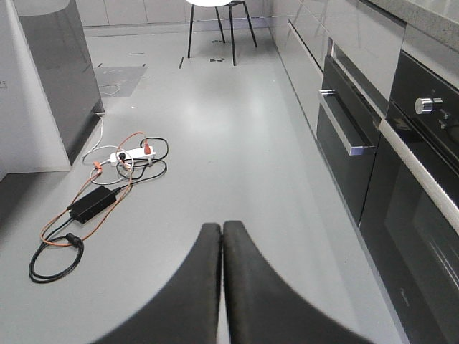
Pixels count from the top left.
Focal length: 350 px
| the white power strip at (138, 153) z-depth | 179 cm. |
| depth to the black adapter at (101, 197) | 148 cm. |
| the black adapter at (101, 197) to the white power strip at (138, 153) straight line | 37 cm. |
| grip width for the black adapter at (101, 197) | 9 cm. |
